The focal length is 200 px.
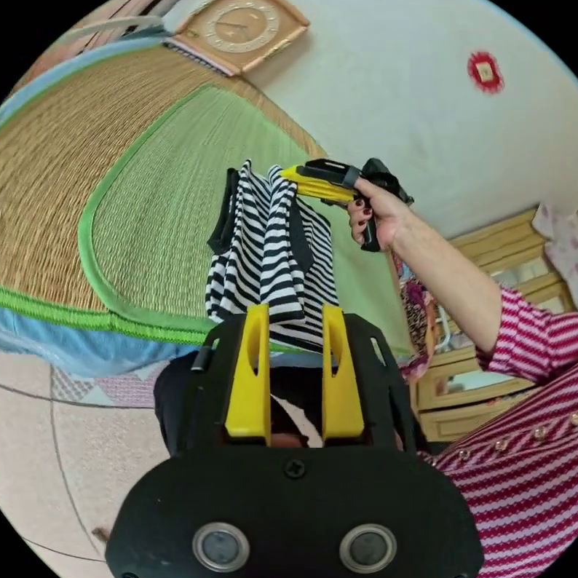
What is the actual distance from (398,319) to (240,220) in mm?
1007

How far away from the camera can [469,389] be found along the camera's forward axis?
1234 mm

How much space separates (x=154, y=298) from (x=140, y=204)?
0.13m

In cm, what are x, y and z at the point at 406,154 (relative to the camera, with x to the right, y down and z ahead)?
(74.1, -89.6, 104.6)

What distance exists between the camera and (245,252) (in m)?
0.30

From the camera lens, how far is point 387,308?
0.90 m

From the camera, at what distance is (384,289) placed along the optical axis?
966mm

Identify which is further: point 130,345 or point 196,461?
point 130,345

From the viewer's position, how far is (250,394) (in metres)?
0.07

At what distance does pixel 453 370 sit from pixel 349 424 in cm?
213.2

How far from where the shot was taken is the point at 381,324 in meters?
0.73

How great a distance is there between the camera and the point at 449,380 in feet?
4.60

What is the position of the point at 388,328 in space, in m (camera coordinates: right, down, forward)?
(0.424, 0.161, 0.795)

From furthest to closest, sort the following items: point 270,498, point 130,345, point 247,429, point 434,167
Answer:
point 434,167, point 130,345, point 247,429, point 270,498

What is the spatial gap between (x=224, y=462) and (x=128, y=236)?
0.806 ft

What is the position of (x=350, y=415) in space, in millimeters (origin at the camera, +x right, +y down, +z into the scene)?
(22, 44, 61)

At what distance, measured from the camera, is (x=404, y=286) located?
1381 mm

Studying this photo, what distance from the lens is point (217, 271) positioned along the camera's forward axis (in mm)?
251

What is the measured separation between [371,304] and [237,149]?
0.66 meters

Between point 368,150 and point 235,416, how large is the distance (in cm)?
144.1

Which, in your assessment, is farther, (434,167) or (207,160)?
(434,167)

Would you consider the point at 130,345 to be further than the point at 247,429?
Yes

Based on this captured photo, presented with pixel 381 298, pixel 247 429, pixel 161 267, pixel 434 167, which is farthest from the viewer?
pixel 434 167
